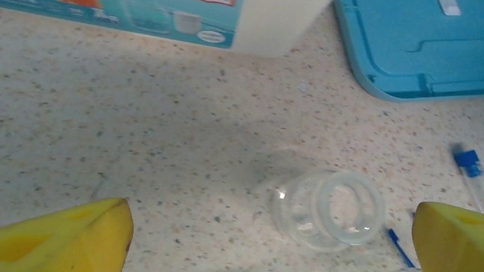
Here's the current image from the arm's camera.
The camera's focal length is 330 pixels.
Query: Viewed in portrait after an anticlockwise quarter-turn, does the blue cap located at 467,161 lie toward the bottom or top?
Result: top
Query: To tow the blue cap located at 467,161 toward the nearer side edge of the picture, do you pull it right?
Result: yes
Query: Scanning this image left to right, as in English, would you reach the lid located at 438,18 before or after the centre?
Result: after
